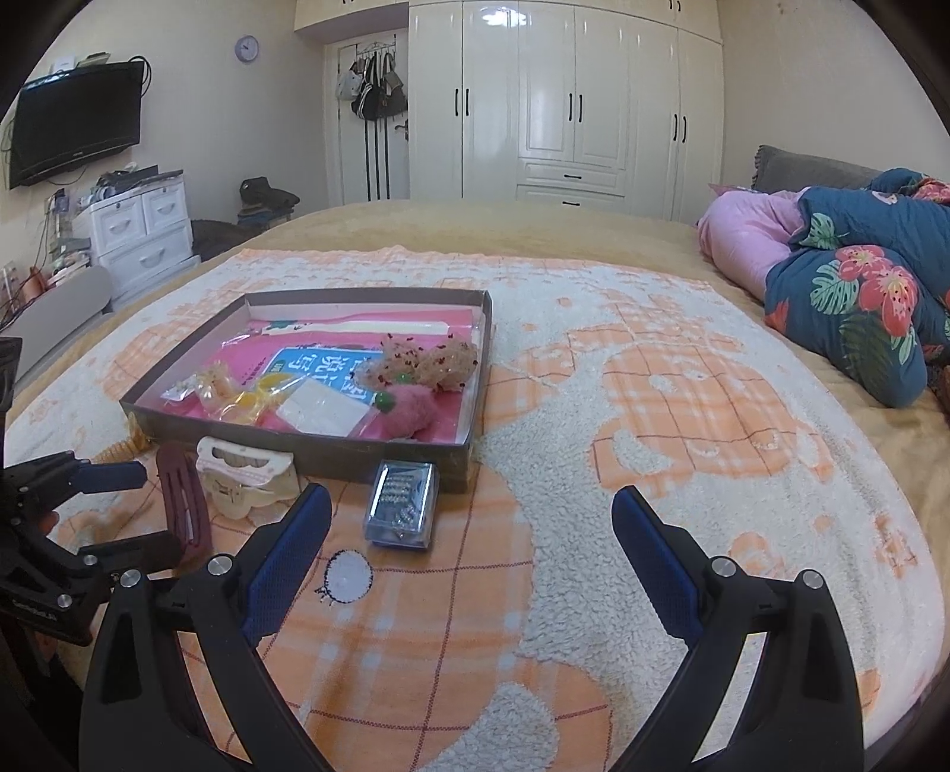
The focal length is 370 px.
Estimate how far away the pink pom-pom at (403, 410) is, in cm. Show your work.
True size ≈ 3.7 cm
Edge pixels: (380, 418), (435, 399)
Size in pixels = √((435 - 380)² + (418 - 399)²) = 58 px
Depth = focal length · true size / size in pixels = 370 · 3.7 / 58 = 23.6 cm
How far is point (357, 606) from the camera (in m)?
0.14
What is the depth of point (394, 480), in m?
0.18
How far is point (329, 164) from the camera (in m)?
2.76
